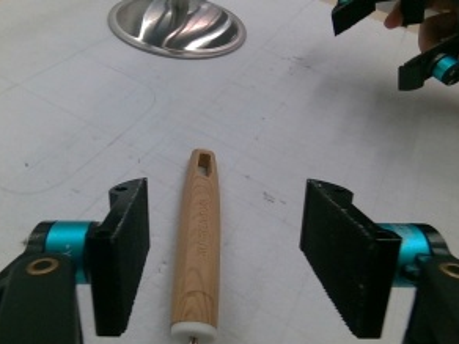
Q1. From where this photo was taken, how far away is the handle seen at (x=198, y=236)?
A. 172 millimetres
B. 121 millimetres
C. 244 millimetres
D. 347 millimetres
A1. A. 172 millimetres

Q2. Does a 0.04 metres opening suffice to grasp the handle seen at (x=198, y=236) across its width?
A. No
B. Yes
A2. B. Yes

